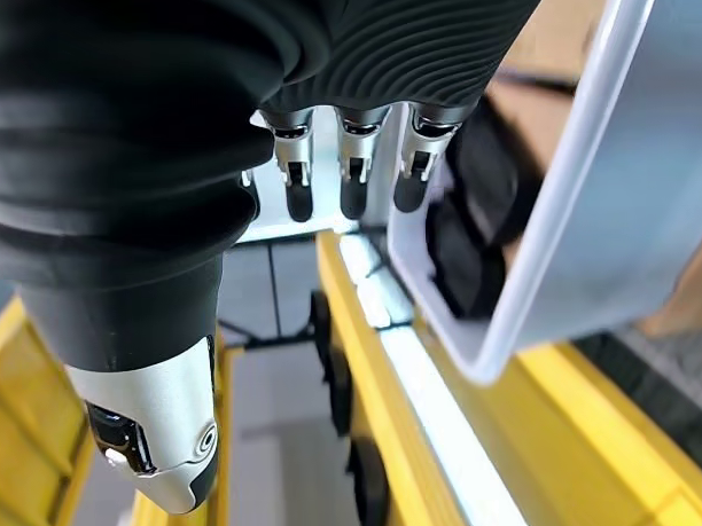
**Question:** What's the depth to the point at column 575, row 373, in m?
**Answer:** 0.663 m.

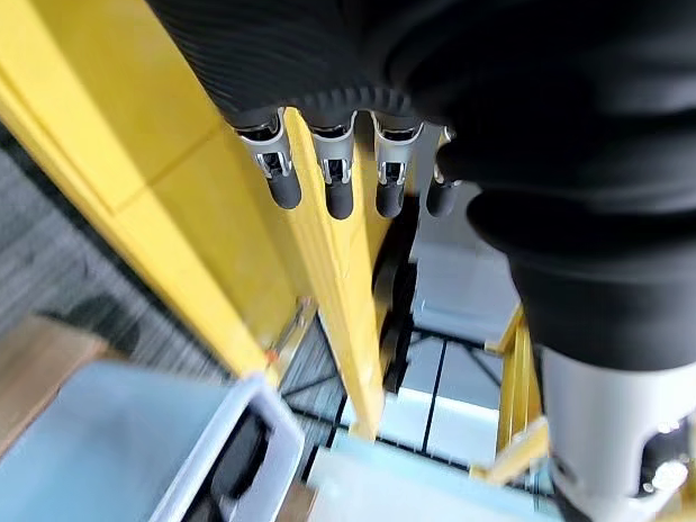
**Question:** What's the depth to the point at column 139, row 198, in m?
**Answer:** 0.561 m.

